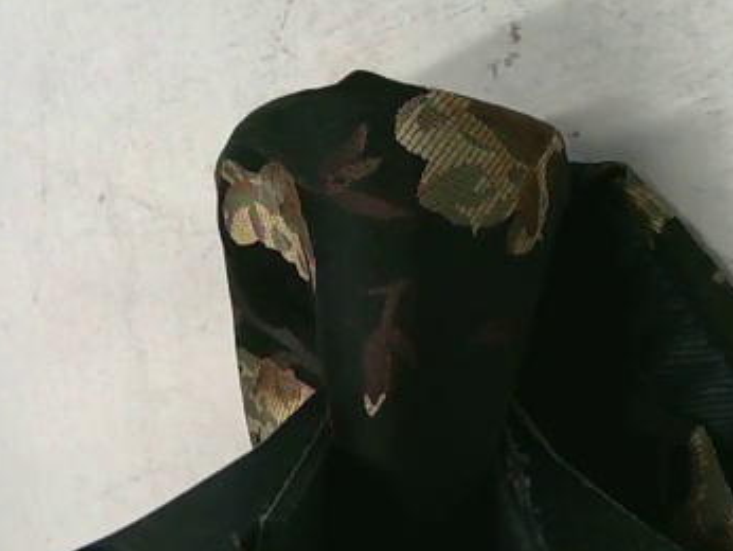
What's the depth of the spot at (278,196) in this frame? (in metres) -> 0.124
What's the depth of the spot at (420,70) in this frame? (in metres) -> 0.176
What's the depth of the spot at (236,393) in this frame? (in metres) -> 0.239
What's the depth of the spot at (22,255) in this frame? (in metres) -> 0.348
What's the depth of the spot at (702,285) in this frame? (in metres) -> 0.126
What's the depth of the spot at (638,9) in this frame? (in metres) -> 0.137
